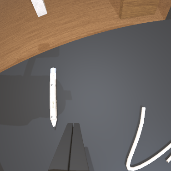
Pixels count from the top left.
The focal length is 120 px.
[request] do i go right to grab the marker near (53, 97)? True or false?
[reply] false
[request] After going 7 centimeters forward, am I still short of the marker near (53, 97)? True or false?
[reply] true
